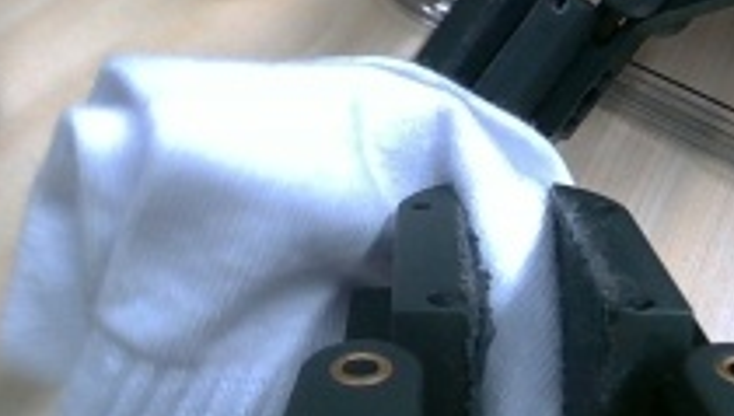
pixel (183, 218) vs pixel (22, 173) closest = Pixel (183, 218)
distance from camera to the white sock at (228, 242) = 85 millimetres
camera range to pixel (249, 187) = 83 millimetres
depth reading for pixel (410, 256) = 78 millimetres
